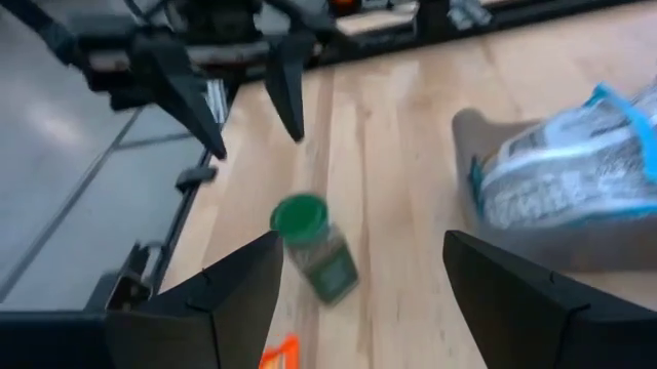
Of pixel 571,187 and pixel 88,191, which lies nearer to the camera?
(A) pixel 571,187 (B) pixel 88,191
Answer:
(A)
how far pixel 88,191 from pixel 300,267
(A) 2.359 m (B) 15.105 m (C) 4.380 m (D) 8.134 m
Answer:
(A)
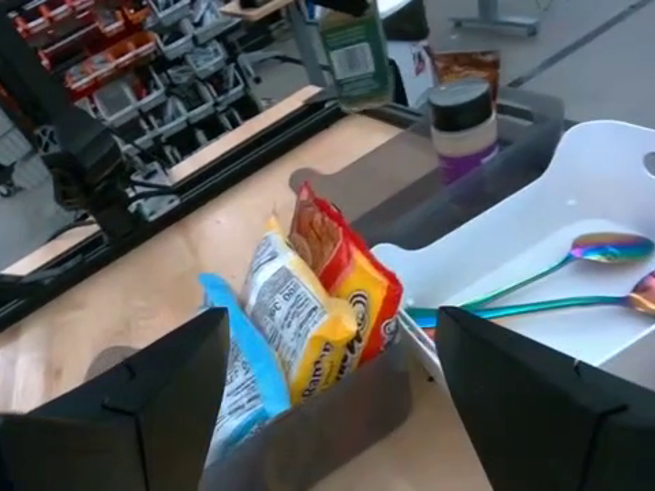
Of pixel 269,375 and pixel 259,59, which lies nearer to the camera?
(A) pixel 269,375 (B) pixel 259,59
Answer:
(A)
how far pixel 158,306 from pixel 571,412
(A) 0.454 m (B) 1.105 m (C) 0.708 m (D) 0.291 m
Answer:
(A)
